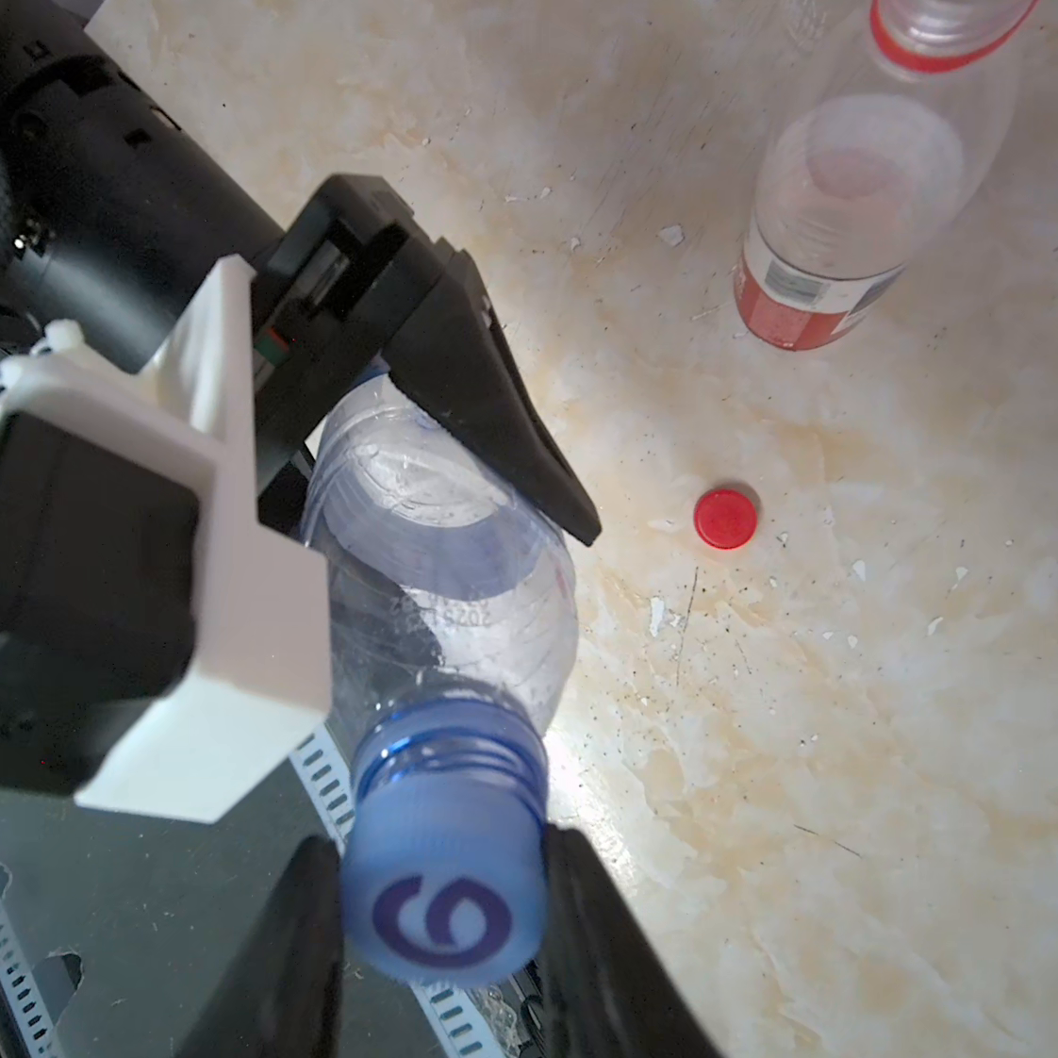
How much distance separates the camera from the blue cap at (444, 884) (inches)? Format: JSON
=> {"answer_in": 3}
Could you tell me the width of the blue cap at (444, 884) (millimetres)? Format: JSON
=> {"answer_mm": 27}
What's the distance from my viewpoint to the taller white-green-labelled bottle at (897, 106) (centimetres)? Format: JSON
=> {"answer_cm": 16}
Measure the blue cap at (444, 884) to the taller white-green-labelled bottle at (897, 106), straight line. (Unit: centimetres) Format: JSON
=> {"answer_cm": 20}
